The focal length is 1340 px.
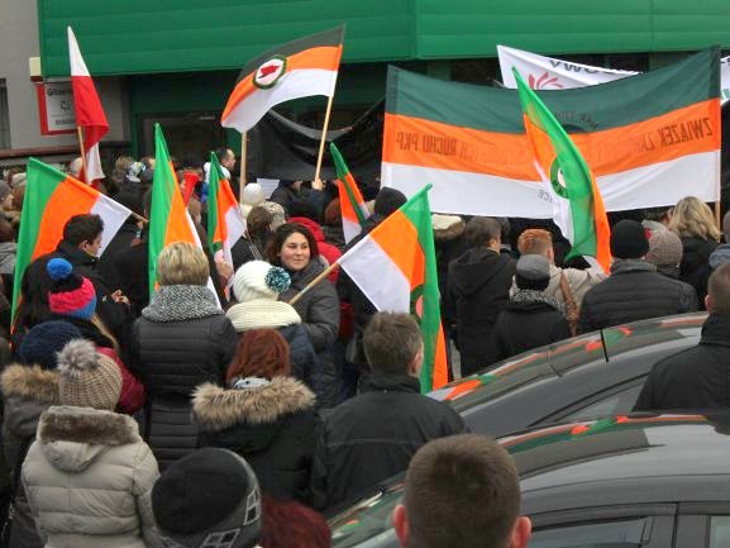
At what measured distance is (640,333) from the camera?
224 inches

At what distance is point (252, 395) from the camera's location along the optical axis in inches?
200

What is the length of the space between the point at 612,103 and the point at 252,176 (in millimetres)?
6134

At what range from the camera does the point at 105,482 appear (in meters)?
4.63

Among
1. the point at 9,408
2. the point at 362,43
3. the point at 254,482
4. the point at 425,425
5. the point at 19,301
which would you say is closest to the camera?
the point at 254,482

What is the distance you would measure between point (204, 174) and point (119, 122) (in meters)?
5.73

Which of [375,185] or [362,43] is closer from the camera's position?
[375,185]

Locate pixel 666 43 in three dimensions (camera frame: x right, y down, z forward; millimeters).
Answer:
(3910, -2990, 17377)

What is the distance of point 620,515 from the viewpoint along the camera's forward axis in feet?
11.0

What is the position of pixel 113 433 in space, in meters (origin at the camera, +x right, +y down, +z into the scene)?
(-0.88, 0.56, 4.69)

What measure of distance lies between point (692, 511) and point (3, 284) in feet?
20.7

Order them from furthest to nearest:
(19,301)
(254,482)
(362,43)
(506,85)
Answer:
1. (362,43)
2. (506,85)
3. (19,301)
4. (254,482)

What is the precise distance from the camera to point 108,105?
753 inches

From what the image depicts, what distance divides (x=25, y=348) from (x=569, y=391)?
7.62 ft

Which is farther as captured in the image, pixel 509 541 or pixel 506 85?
pixel 506 85

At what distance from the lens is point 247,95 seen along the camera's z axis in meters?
11.5

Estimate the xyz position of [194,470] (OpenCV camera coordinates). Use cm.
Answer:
(-39, 44, 304)

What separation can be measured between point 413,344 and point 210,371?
5.01ft

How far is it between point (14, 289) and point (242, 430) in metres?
3.31

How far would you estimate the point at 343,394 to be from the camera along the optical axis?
29.5 ft

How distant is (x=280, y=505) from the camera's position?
3.45 m

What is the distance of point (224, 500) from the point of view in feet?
9.64

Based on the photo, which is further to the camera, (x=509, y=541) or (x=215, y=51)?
(x=215, y=51)
